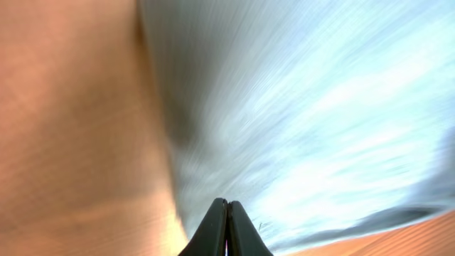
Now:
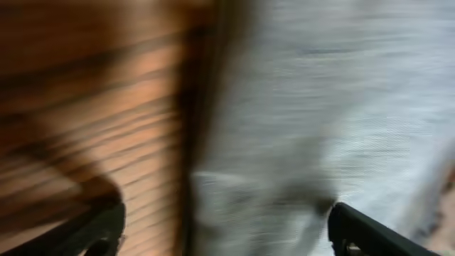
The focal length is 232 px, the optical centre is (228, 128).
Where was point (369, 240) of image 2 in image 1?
on the gripper
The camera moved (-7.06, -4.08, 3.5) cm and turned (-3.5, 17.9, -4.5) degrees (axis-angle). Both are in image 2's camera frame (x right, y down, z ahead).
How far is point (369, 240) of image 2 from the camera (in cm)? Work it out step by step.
In image 1: it moves with the camera, so can't triangulate
Depth: about 6.9 cm
